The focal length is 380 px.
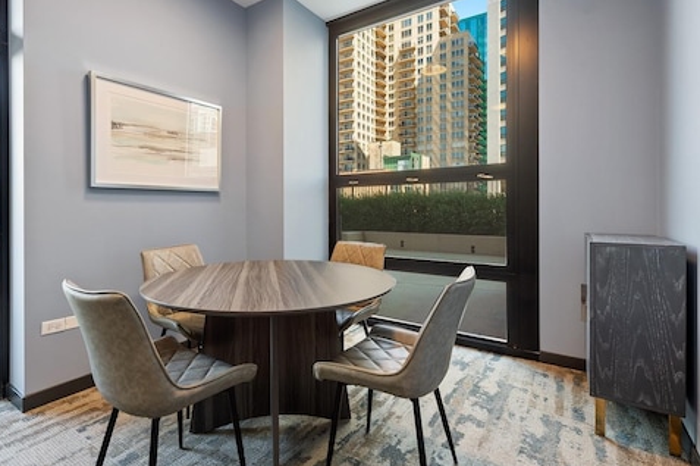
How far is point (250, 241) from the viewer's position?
137 inches

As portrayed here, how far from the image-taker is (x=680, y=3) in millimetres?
2062

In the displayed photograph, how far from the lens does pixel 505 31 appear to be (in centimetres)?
299

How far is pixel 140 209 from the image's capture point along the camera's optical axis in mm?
2608

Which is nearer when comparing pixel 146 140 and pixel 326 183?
pixel 146 140

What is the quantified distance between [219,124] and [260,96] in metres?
0.48

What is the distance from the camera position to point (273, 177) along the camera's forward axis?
3.30m

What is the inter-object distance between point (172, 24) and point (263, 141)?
1160 mm

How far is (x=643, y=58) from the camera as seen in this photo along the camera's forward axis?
2540 millimetres

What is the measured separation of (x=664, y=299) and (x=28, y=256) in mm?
3283

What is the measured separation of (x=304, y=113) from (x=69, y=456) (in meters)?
2.91

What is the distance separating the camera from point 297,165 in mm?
3412

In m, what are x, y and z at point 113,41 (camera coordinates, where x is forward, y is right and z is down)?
(2.36, -1.61, -1.30)

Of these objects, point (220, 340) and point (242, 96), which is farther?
point (242, 96)

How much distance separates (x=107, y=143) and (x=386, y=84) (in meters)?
2.47

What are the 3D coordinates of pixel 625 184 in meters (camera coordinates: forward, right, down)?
(2.64, 1.76, -0.33)

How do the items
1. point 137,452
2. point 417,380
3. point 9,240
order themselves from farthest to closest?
1. point 9,240
2. point 137,452
3. point 417,380

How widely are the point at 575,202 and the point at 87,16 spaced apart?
11.4 ft

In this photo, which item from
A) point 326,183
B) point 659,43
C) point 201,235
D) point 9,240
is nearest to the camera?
point 9,240

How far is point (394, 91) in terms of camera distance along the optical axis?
3582 millimetres

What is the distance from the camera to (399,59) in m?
3.51

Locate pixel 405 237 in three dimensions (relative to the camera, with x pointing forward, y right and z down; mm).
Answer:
(3573, 488, 27)

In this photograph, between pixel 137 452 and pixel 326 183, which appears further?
pixel 326 183
